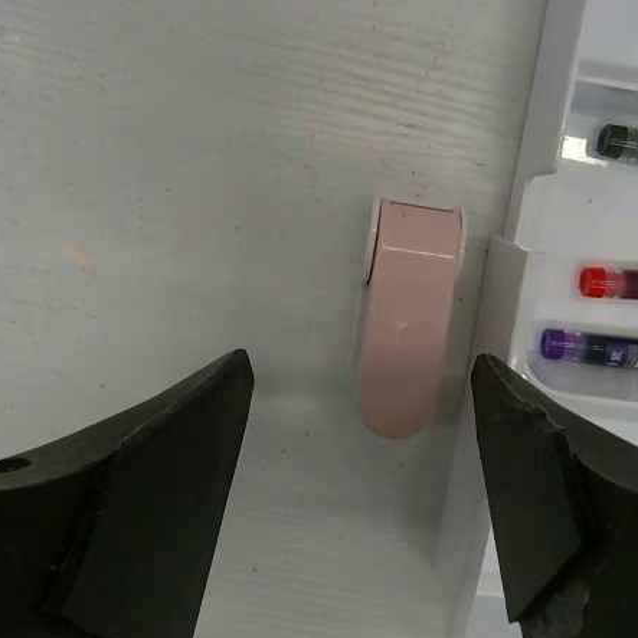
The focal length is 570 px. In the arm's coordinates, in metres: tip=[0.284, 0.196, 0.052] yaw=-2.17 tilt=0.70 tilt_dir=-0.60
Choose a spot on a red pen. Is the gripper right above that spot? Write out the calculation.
Red pen: at (601, 282)
Going straight down, the gripper lands at: (361, 369)
Gap right in the picture ≈ 0.071 m
Gap up in the picture ≈ 0.020 m
Picture right, in the arm's axes = (cos(yaw), sin(yaw)) = (cos(-2.17), sin(-2.17)) = (-0.564, -0.826)
Picture up, in the arm's axes = (-sin(yaw), cos(yaw)) = (0.826, -0.564)
Move = gap right × picture right + gap up × picture up = 0.071 × (-0.564, -0.826) + 0.020 × (0.826, -0.564) = (-0.024, -0.070) m
Goal = tip + move = (0.284, 0.196) + (-0.024, -0.070) = (0.260, 0.126) m
Length of the move = √((-0.024)² + (-0.070)²) = 0.074 m
Lined up (within 0.02 m)? 0.074 ≥ 0.02, so no
